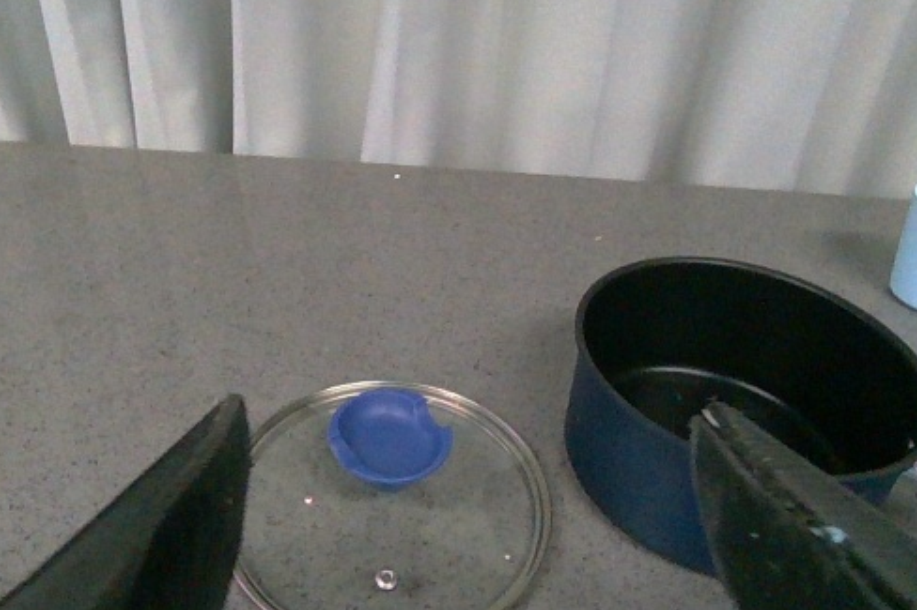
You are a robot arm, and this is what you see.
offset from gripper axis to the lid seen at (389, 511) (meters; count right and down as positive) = [-0.012, 0.231]
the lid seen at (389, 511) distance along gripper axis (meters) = 0.193
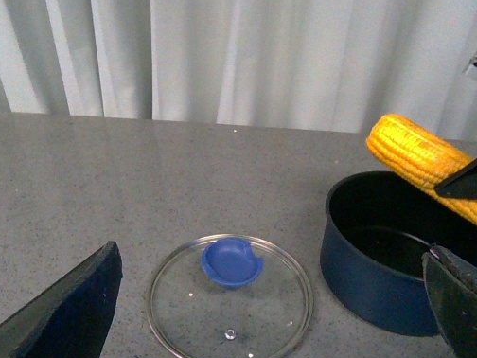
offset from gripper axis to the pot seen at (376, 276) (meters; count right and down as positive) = [0.115, 0.167]
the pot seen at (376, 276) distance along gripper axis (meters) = 0.163
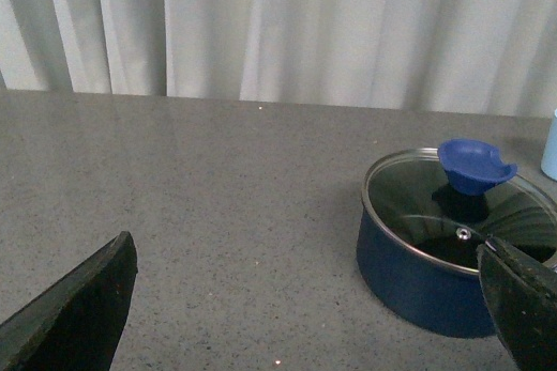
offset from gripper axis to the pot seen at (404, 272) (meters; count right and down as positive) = [0.103, 0.176]
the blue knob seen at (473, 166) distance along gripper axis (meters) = 0.227
